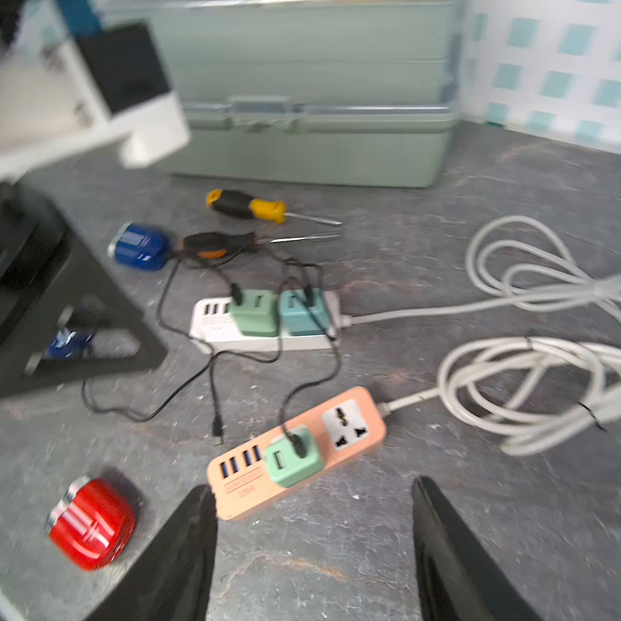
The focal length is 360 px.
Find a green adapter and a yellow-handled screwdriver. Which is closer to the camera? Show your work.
Green adapter: at (290, 469), depth ≈ 26.8 cm
Yellow-handled screwdriver: at (229, 202), depth ≈ 47.0 cm
Comparison: 26.8 < 47.0
Closer to the camera: green adapter
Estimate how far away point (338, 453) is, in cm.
31.2
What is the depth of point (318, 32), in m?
0.348
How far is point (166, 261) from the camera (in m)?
0.470
